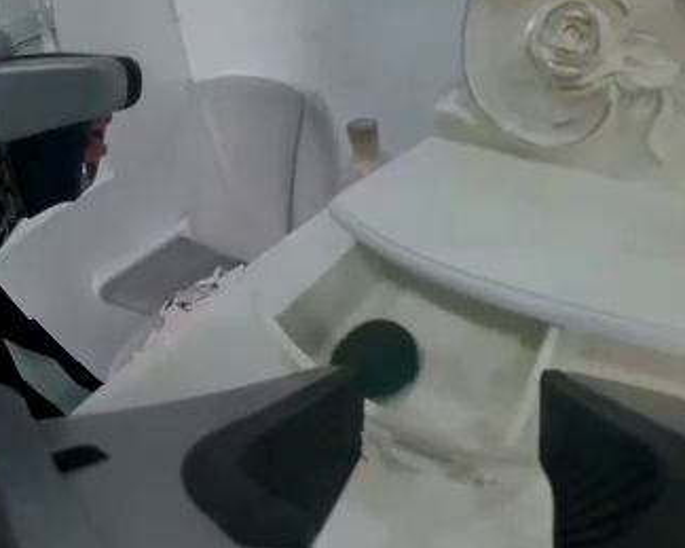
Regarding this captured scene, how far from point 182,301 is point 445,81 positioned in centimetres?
70.7

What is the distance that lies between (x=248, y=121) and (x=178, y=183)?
329 millimetres

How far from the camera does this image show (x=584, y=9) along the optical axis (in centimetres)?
10.0

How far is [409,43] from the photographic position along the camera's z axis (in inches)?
9.75

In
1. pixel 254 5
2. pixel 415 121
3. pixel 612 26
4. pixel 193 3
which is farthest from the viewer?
pixel 193 3

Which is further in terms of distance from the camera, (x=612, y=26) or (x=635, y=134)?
(x=635, y=134)

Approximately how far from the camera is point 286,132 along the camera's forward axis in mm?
413

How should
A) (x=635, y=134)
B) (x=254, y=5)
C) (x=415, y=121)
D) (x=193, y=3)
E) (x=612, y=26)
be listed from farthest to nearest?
(x=193, y=3), (x=254, y=5), (x=415, y=121), (x=635, y=134), (x=612, y=26)

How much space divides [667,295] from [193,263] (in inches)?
33.61

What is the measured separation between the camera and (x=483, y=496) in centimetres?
14.9

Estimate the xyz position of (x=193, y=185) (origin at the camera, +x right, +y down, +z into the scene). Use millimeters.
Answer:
(-343, -186, 719)

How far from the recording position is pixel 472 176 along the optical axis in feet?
0.661

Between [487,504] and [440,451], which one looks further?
[487,504]

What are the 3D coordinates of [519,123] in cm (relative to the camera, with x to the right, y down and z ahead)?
(12.2, -10.7, 18.6)

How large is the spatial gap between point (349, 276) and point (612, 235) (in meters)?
0.165

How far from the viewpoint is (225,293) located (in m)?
0.314

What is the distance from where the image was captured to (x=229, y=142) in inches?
22.79

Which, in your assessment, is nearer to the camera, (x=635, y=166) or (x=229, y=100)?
(x=635, y=166)

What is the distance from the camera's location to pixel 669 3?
6.9 centimetres

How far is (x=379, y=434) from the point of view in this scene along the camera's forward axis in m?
0.146

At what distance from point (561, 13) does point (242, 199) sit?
591 mm

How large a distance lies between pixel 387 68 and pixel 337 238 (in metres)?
0.200

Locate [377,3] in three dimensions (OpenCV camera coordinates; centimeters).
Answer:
(1.5, -25.8, 24.4)
